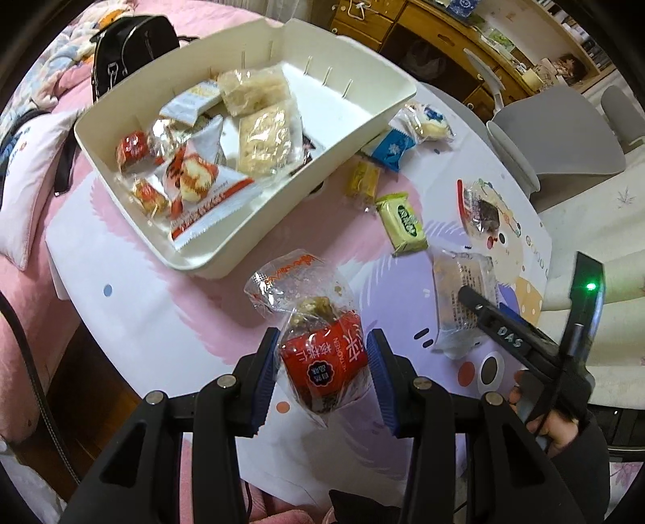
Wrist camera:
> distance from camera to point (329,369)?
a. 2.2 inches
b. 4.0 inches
b
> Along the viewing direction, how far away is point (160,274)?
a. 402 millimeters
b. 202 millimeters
b
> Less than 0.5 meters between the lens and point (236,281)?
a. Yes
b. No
a
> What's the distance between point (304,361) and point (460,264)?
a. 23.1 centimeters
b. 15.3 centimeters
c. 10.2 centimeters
a
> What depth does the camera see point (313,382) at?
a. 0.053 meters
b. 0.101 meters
b
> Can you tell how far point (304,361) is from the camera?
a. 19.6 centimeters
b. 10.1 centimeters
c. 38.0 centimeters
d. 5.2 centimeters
b
